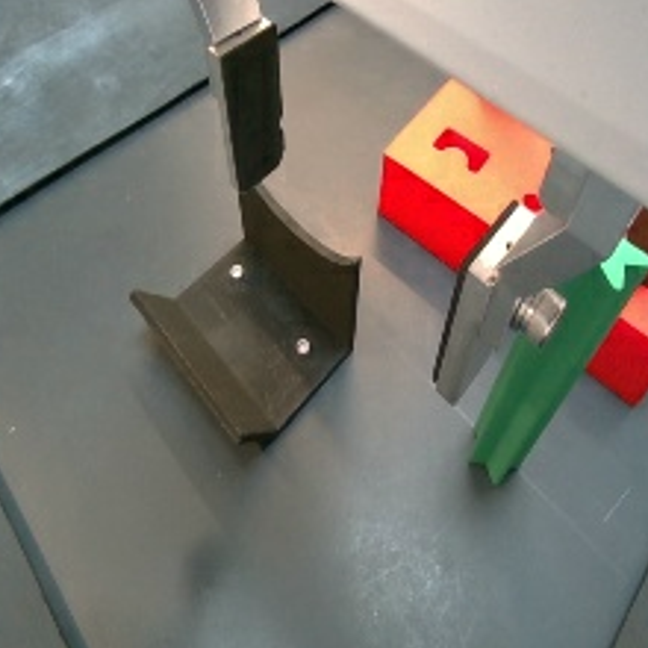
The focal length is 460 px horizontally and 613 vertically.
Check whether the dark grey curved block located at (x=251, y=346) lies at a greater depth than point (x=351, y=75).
nope
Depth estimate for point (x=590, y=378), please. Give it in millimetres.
~333 millimetres
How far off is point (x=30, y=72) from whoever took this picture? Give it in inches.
~16.2 inches
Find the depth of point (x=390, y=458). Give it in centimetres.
~30.4 centimetres
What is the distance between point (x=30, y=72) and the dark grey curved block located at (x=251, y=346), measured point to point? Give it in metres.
~0.285 metres
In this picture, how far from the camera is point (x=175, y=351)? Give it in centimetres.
~29.6 centimetres
